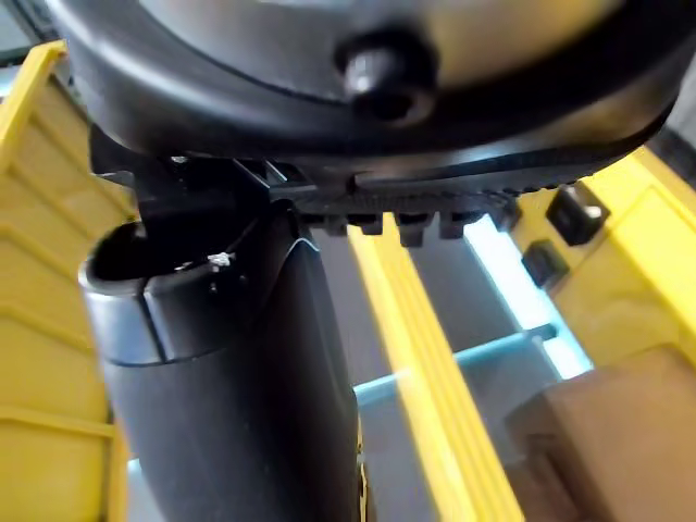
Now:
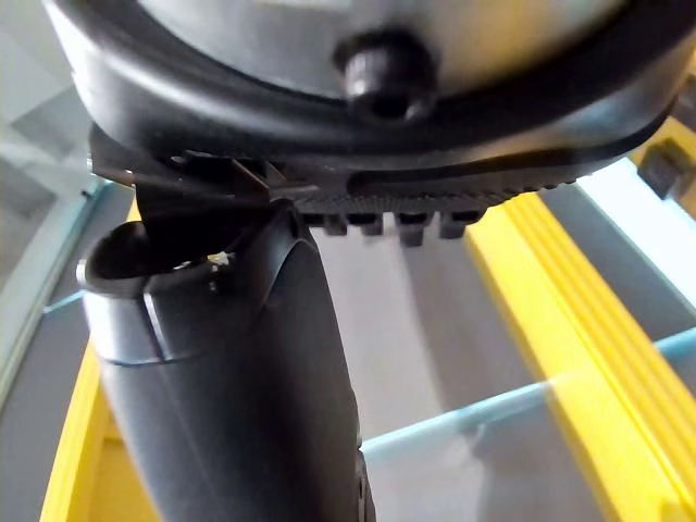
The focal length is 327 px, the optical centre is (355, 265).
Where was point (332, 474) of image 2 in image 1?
on the gripper
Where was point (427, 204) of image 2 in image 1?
on the gripper
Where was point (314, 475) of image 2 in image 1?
on the gripper
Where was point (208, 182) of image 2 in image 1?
on the gripper
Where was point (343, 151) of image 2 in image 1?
on the gripper
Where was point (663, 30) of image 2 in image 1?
on the gripper
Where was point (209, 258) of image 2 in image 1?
on the gripper
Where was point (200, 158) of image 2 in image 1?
on the gripper
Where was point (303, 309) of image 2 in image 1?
on the gripper
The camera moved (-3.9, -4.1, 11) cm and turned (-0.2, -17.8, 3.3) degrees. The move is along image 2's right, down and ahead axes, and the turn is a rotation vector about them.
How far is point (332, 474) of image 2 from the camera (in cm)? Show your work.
Same point in image 1: it moves with the camera, so can't triangulate
Estimated depth ≈ 7.6 cm
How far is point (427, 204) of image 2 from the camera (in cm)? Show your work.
Same point in image 1: it moves with the camera, so can't triangulate
Estimated depth ≈ 7.6 cm
